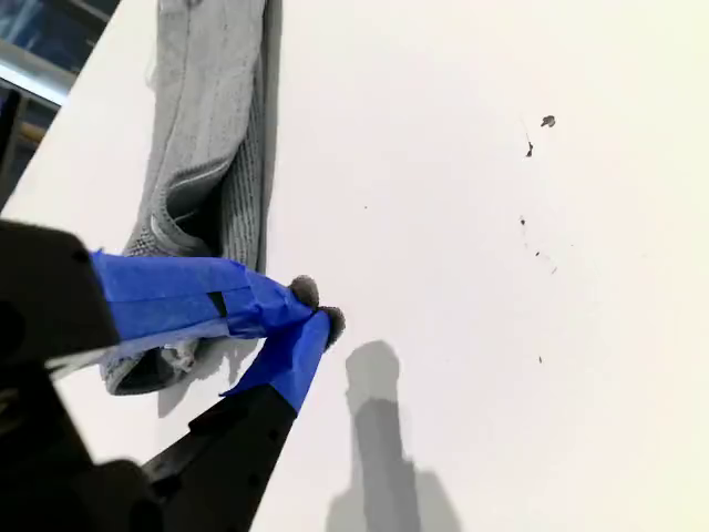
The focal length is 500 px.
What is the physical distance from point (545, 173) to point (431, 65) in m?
0.071

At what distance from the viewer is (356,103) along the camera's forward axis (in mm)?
207

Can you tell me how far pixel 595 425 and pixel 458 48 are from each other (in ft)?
0.423

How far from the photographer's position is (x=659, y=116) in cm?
11.7

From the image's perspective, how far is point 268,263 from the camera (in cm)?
21.4

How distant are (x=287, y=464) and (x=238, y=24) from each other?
0.722 feet

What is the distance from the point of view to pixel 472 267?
0.462ft

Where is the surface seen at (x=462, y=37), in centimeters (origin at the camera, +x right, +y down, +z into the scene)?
(3.6, -7.9, 17.4)

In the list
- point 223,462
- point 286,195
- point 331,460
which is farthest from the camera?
point 286,195

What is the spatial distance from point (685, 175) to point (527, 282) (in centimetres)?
4.1

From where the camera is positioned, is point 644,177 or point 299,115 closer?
point 644,177

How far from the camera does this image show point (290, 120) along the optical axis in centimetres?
24.1

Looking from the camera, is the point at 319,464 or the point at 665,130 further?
the point at 319,464

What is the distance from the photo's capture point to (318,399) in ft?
0.551

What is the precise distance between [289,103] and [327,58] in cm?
2.8

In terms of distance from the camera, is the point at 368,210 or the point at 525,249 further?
the point at 368,210

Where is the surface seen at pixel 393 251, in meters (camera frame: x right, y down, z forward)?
(0.012, -0.005, 0.165)

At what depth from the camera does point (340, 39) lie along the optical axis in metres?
0.232

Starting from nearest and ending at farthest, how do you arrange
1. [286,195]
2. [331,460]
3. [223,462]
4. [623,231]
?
[223,462] < [623,231] < [331,460] < [286,195]

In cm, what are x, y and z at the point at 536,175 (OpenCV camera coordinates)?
(4.8, -2.4, 13.6)

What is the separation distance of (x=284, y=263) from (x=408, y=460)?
0.099 meters

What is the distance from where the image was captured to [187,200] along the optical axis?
0.701ft

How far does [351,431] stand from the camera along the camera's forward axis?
15.3cm
